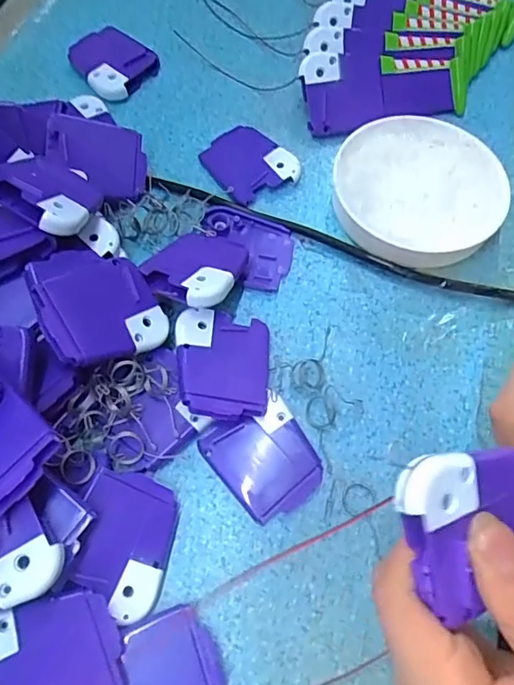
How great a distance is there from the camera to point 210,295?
0.888ft

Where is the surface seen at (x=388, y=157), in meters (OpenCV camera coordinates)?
(0.087, -0.122, 0.335)

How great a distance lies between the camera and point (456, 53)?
1.184 ft

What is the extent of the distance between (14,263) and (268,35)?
27.4cm

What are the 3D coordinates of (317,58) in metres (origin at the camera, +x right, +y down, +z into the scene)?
(0.041, -0.191, 0.342)

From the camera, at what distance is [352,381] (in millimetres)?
294

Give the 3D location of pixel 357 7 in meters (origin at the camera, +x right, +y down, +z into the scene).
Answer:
(0.072, -0.238, 0.361)

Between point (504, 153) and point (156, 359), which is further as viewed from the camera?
point (504, 153)

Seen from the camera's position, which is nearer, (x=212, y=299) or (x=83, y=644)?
(x=83, y=644)

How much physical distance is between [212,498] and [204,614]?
0.177 ft

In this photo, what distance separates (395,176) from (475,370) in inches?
5.31

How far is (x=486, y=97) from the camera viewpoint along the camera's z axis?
0.383 metres

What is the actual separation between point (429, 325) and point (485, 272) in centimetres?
5.4

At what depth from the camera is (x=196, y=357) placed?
0.273 m

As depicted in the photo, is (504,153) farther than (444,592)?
Yes

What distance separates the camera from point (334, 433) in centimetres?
28.2

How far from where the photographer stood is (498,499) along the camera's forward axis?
0.176 m

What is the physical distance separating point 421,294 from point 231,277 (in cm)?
11.7

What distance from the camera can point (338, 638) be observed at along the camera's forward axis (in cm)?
24.2

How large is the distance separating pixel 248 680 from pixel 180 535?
0.072 meters

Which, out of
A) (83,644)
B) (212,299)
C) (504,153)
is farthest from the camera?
(504,153)

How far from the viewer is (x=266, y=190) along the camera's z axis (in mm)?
344

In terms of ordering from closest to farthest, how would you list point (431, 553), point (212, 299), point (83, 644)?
point (431, 553)
point (83, 644)
point (212, 299)
